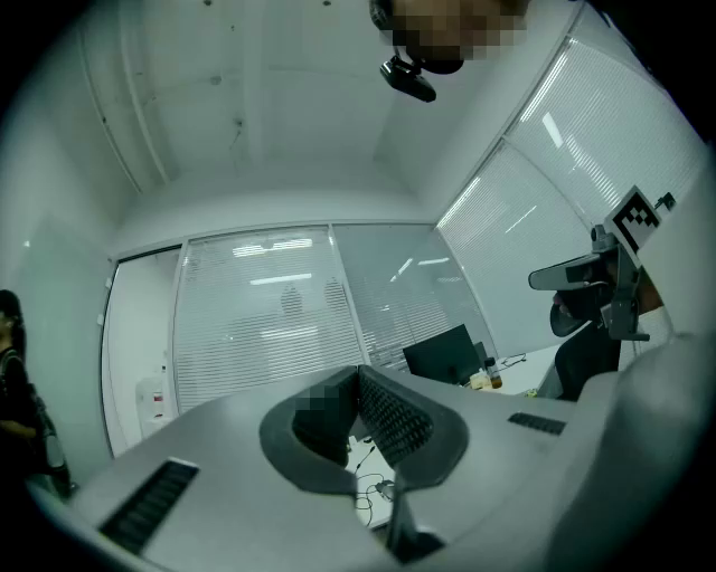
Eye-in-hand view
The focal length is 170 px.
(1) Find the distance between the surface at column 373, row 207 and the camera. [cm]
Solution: 177 centimetres
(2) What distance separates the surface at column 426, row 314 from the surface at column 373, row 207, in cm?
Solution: 126 centimetres
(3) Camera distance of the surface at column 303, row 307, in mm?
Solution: 1165 millimetres
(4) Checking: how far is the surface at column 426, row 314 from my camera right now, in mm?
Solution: 1379 millimetres
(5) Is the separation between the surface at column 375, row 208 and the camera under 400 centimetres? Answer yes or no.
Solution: yes
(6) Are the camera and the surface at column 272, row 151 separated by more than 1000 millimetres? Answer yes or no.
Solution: yes
